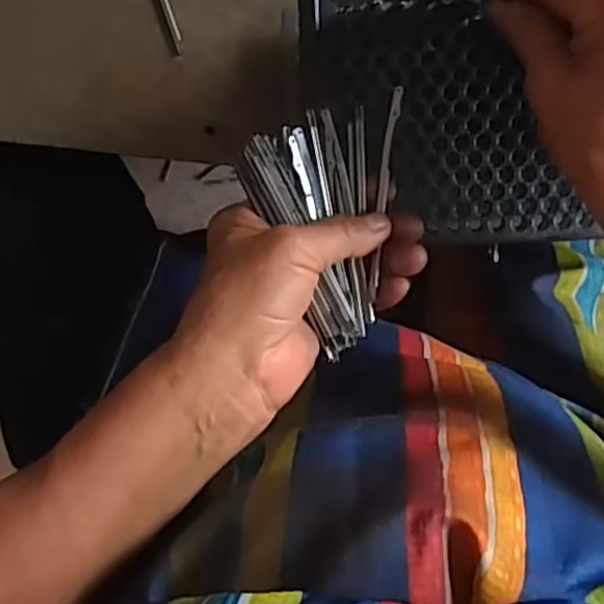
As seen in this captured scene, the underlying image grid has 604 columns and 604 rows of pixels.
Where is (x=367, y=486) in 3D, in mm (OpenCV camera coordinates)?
(27, 78, 294)

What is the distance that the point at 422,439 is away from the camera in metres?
0.318

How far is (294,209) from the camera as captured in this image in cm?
32.0

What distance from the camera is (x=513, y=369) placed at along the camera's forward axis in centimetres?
44.3

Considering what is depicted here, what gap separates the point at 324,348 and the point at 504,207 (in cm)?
13.0

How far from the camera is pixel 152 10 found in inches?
17.03

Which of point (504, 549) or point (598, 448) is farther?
point (598, 448)

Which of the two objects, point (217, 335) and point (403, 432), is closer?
point (217, 335)

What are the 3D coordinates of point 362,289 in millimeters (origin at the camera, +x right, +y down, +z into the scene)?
(29, -6, 338)

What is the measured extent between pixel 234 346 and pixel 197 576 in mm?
94

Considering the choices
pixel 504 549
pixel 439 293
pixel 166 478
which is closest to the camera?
pixel 504 549

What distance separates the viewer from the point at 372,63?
358 millimetres

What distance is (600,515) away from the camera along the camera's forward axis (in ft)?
1.024

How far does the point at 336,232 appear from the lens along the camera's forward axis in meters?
0.309

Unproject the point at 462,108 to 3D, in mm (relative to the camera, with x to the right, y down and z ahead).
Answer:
(85, -103, 363)

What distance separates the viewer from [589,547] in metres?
0.290

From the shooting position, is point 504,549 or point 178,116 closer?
point 504,549

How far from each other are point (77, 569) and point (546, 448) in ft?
0.739

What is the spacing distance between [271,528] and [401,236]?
5.73 inches

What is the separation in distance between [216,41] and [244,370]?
0.247 m

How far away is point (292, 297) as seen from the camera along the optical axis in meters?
0.296

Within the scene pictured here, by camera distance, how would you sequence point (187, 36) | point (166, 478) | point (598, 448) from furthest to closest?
point (187, 36) > point (598, 448) > point (166, 478)

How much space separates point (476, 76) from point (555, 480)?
206 millimetres
